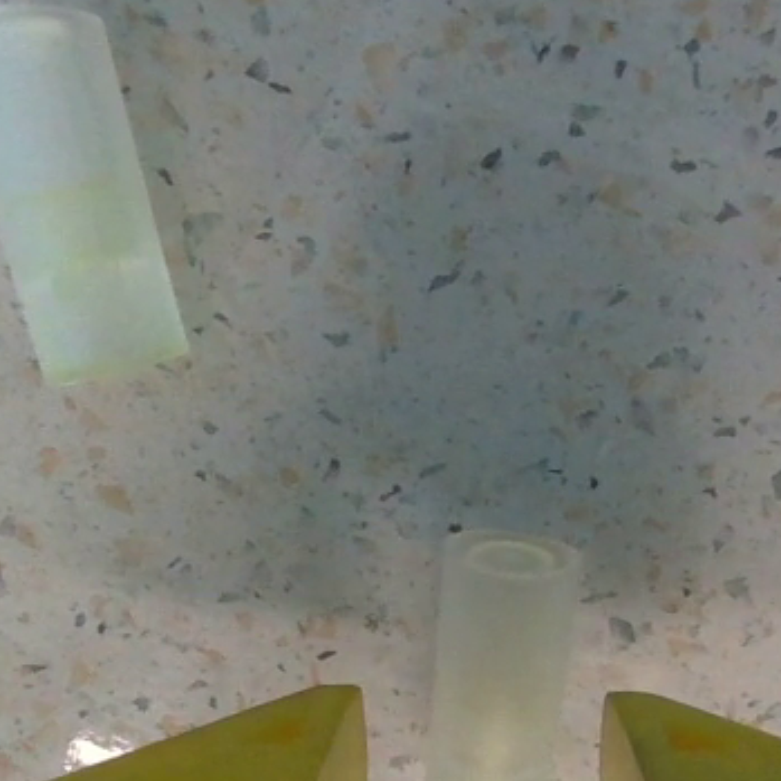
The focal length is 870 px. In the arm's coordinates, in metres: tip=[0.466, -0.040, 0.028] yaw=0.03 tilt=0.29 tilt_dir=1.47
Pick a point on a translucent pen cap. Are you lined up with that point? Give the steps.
Translucent pen cap: pixel (30, 66)
Where the gripper would land: (478, 672)
Gap right in the picture: about -0.047 m
Gap up in the picture: about 0.070 m
Picture right, in the arm's axes = (cos(yaw), sin(yaw)) = (cos(0.03), sin(0.03)) = (1.000, 0.030)
Picture up, in the arm's axes = (-sin(yaw), cos(yaw)) = (-0.030, 1.000)
Move = gap right * picture right + gap up * picture up = -0.047 * (1.000, 0.030) + 0.070 * (-0.030, 1.000) = (-0.049, 0.069) m
Goal = tip + move = (0.466, -0.040) + (-0.049, 0.069) = (0.417, 0.029) m
Length of the move = sqrt((-0.049)^2 + 0.069^2) = 0.085 m
Lined up (within 0.02 m)? 0.085 >= 0.02, so no
